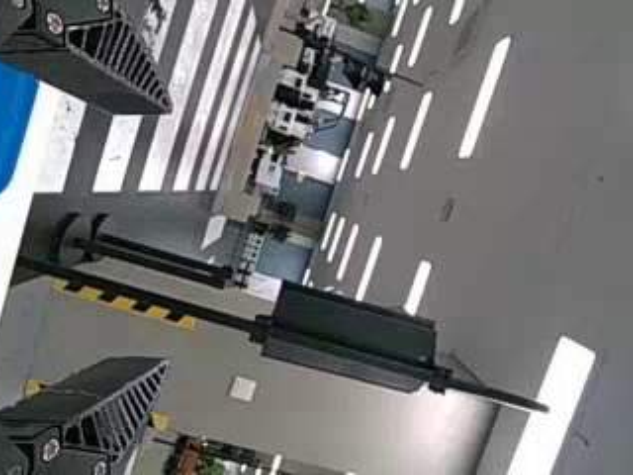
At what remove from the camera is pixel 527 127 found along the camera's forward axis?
324.5cm

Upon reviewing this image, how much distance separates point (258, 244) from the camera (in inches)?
475.82

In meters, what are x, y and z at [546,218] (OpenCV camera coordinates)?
(1.457, -0.119, 2.659)

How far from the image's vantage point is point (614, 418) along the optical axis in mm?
1785

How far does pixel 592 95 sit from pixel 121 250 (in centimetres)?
294.8

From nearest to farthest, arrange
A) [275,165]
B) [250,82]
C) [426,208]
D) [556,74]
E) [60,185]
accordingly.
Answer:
[60,185] < [556,74] < [426,208] < [250,82] < [275,165]

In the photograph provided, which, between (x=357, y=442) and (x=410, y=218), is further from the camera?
(x=410, y=218)

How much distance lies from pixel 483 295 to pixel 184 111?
2.800 meters

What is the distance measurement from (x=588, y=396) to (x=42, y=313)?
274.1 centimetres

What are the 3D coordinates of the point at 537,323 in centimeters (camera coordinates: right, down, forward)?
(129.0, 50.4, 246.4)

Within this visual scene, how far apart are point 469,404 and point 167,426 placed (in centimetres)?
173.2

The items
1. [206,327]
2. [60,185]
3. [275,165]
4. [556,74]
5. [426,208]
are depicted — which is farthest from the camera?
[275,165]

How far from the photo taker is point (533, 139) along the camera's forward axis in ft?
10.198

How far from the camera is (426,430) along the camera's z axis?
8.121 feet

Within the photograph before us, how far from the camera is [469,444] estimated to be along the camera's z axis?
2.498m

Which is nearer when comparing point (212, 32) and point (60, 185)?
point (60, 185)

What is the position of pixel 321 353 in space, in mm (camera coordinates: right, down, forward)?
(21, 462, 1712)

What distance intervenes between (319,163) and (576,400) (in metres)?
10.568

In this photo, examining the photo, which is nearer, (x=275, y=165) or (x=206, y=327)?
(x=206, y=327)

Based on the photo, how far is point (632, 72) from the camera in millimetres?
2307

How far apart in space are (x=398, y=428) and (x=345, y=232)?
7.126 metres

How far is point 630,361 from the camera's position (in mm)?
1793

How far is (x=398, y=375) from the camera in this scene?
1.727 metres
